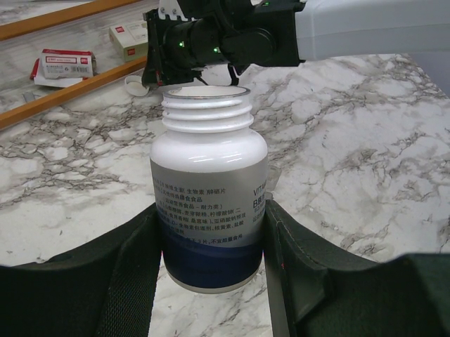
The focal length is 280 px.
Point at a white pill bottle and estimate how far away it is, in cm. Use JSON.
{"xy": [209, 168], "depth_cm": 10.0}
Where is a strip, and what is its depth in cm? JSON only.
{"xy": [22, 112], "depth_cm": 37.8}
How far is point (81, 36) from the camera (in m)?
0.497
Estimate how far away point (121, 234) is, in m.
0.095
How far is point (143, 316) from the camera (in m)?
0.105
